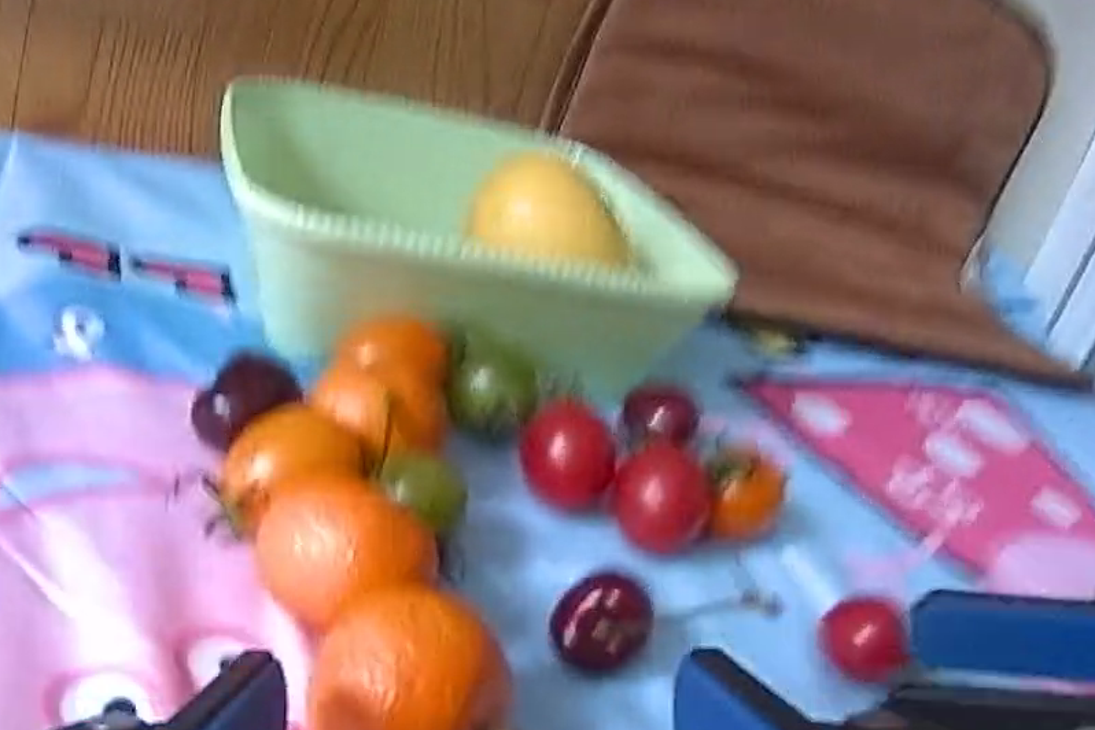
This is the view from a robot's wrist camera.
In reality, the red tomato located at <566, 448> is 3 cm wide.
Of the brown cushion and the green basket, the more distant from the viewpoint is the brown cushion.
